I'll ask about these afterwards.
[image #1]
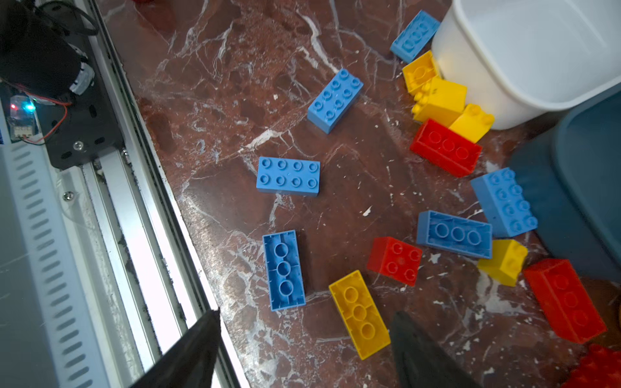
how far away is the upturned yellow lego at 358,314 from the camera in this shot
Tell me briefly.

Roughly 0.202 m.

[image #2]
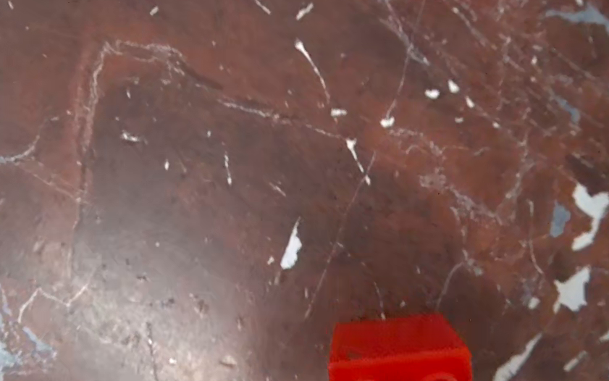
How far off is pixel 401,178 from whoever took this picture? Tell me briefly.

0.143 m, roughly.

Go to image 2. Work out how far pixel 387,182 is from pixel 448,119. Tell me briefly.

That's roughly 0.024 m.

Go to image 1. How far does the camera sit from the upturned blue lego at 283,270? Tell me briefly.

Roughly 0.211 m from the viewpoint.

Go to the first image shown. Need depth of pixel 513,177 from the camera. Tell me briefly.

Roughly 0.227 m from the viewpoint.

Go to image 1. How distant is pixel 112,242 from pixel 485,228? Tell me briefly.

0.380 m or so.

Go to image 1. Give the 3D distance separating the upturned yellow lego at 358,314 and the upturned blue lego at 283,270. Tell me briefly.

It's about 0.079 m.

